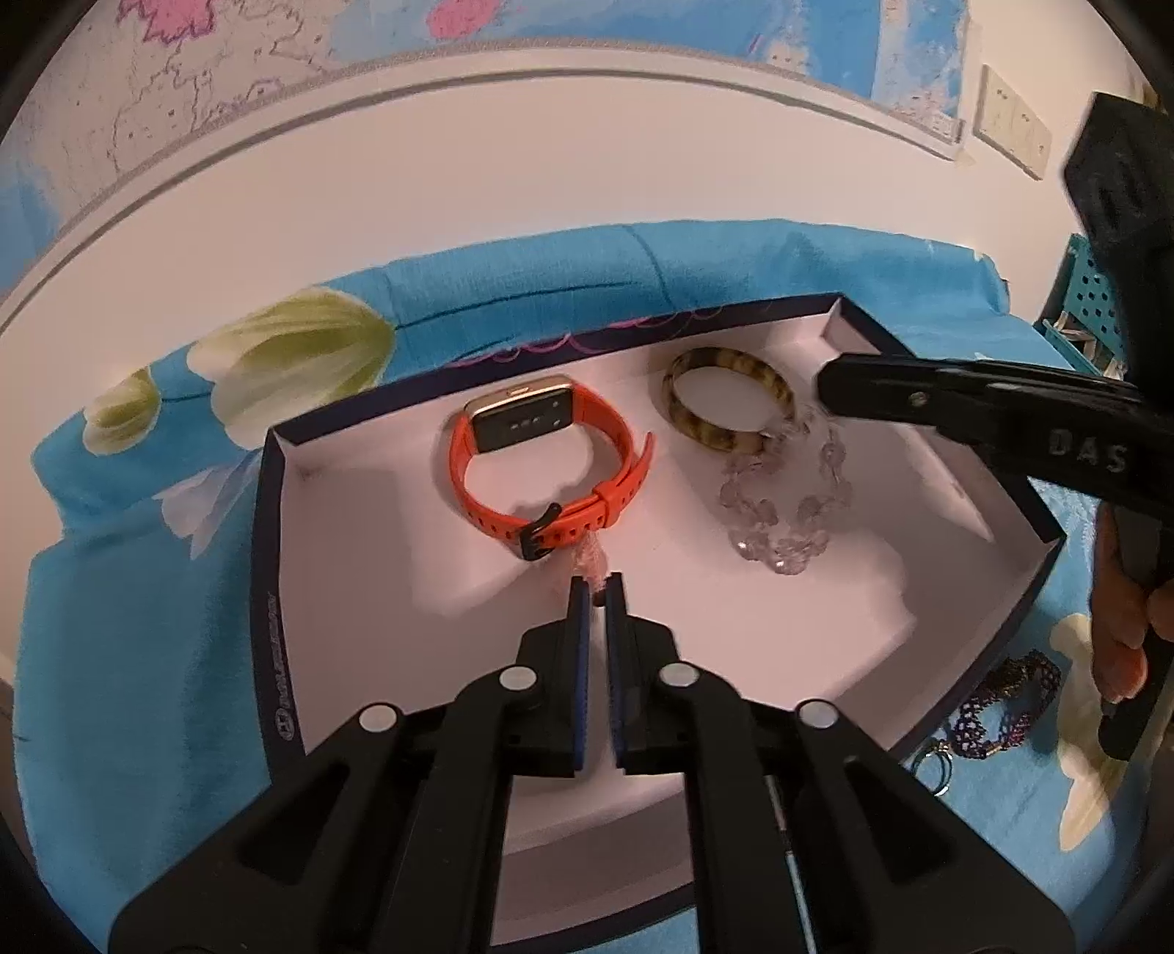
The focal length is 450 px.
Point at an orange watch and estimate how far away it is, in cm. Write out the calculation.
Location: (544, 405)
Edge pixels: (465, 408), (617, 518)
Size in pixels = sqrt((617 - 465)**2 + (518 - 408)**2) = 188 px
Actual size ~ 6.7 cm
Depth = focal length * actual size / size in pixels = 450 * 6.7 / 188 = 16.0 cm
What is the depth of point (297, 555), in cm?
13.5
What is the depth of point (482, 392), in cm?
17.6
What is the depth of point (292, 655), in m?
0.107
